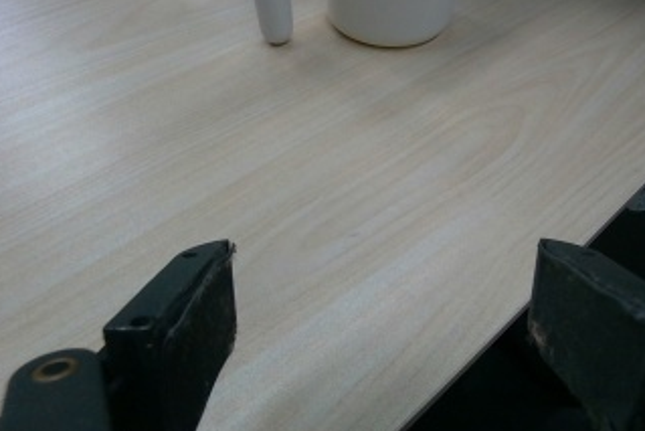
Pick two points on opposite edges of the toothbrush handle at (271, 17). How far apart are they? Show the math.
Physical size ≈ 1.6 cm
Endpoints: (260, 19), (292, 16)
Size in pixels = √((292 - 260)² + (19 - 16)²) = 32 px
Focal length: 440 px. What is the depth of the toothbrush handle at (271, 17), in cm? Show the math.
Depth = focal length · physical size / size in pixels = 440 · 1.6 / 32 = 22.0 cm
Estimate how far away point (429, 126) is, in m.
0.198
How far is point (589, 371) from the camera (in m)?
0.077
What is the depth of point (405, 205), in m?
0.170
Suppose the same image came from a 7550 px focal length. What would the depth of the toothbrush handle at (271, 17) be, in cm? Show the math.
Depth = focal length · physical size / size in pixels = 7550 · 1.6 / 32 = 377.5 cm
